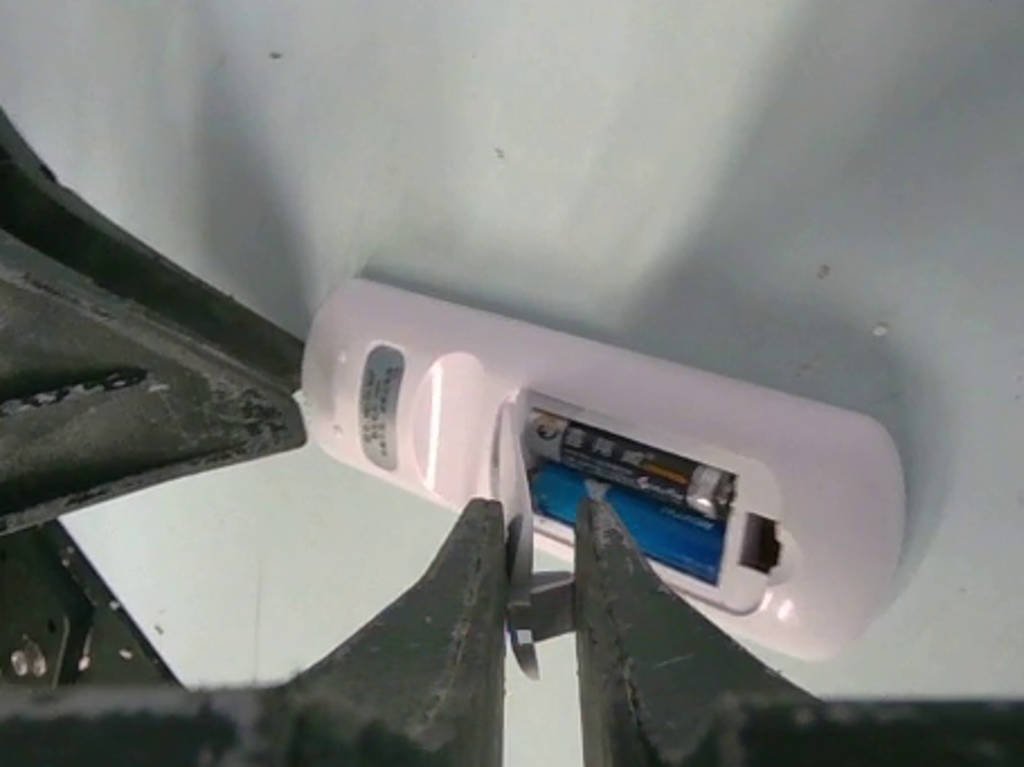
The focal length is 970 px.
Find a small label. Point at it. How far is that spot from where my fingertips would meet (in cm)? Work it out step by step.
Where the fingertips would meet: pixel (544, 520), depth ≈ 14.9 cm
Small label: pixel (383, 370), depth ≈ 21.1 cm
Forward = object depth - fingertip depth = 21.1 - 14.9 = 6.2 cm
Right of the fingertips ≈ -3.5 cm
Down from the fingertips ≈ -2.6 cm
Total distance = √(forward² + right² + down²) = √(6.2² + (-3.5)² + (-2.6)²) = 7.6 cm
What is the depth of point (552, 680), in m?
0.223
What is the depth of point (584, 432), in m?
0.182
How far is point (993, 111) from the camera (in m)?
0.149
